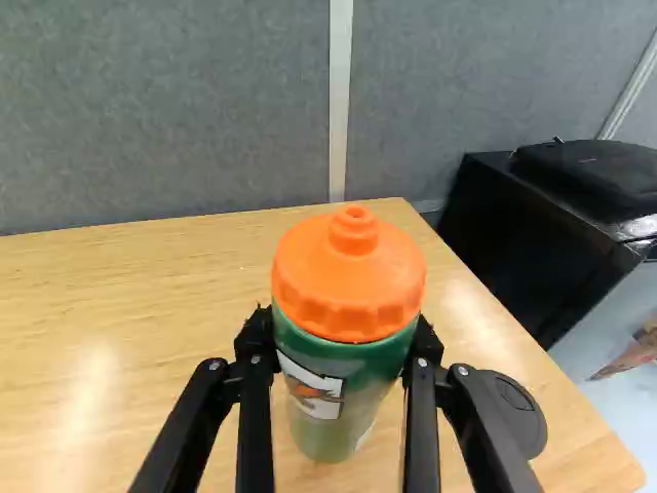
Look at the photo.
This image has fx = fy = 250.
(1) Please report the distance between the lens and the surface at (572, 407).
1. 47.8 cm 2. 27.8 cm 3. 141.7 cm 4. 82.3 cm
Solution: 2
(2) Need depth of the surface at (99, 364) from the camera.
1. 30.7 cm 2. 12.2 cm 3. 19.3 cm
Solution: 1
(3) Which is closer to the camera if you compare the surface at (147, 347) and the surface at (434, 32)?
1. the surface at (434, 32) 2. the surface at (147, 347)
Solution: 2
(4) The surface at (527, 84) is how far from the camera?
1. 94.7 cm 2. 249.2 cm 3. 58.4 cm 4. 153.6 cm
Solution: 3
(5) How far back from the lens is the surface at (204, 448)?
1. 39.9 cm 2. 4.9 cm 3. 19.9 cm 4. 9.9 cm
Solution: 4
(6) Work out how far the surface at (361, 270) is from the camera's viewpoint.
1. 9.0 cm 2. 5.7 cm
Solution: 1
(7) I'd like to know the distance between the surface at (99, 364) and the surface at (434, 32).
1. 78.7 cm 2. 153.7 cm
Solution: 1
